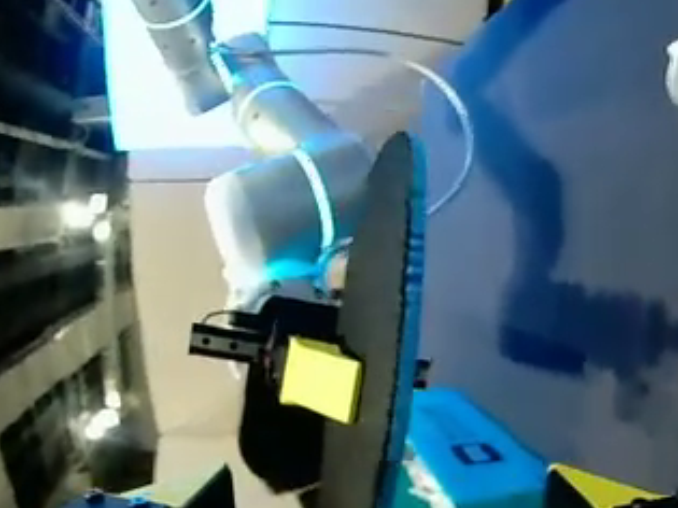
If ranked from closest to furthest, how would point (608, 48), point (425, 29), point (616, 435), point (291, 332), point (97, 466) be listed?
point (291, 332), point (616, 435), point (608, 48), point (425, 29), point (97, 466)

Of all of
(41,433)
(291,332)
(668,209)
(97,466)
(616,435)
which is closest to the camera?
(291,332)

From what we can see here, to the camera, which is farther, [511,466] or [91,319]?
[91,319]

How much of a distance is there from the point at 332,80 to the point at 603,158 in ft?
6.382

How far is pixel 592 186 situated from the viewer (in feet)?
1.379

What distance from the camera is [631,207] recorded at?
35.8cm

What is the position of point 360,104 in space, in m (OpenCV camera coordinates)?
(0.095, -0.755, 2.211)

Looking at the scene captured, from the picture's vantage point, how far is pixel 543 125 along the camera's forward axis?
52.0 cm

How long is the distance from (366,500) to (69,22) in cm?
607.4

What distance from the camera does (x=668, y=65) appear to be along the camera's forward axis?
29.8 centimetres

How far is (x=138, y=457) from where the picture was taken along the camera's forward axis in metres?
5.717

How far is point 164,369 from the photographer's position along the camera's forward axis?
257.8 centimetres

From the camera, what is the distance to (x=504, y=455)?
49.1cm

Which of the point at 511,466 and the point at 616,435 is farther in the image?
the point at 511,466

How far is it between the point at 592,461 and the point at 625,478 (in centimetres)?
5.3

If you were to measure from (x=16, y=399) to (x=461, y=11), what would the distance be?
17.544 ft

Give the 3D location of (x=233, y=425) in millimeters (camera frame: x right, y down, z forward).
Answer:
(-701, 1080, 2735)

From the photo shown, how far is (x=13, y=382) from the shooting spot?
3.891m

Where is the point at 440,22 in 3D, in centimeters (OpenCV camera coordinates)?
(49.3, -122.9, 213.5)

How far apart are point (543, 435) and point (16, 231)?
518.6 centimetres

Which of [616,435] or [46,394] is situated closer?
[616,435]

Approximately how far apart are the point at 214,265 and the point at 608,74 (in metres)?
2.246

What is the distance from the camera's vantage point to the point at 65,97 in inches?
178.98
